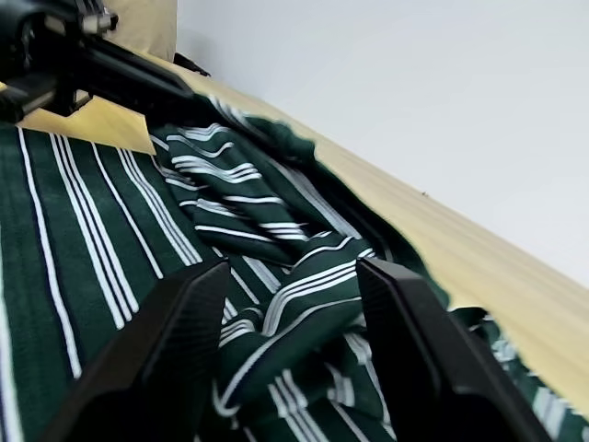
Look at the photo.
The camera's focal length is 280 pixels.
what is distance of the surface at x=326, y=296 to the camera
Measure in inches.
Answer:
That's 5.0 inches.
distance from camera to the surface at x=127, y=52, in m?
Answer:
The camera is 0.160 meters from the surface at x=127, y=52.
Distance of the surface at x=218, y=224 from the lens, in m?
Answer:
About 0.171 meters from the camera.
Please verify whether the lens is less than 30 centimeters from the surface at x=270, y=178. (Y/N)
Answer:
Y
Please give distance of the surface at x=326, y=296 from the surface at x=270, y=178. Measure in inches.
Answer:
It comes to 3.4 inches.
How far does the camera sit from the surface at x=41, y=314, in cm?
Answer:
About 9.6 centimeters.
